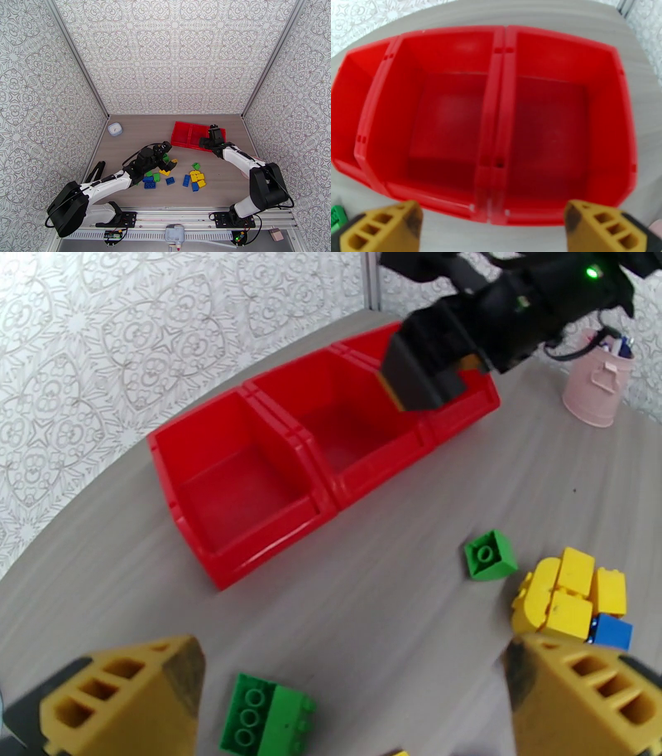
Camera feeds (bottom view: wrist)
The gripper is lined up with the green brick @ <266, 717> once it moves 6 centimeters left and 14 centimeters down.
Seen from the camera, the green brick @ <266, 717> lies at a depth of 20 centimeters.
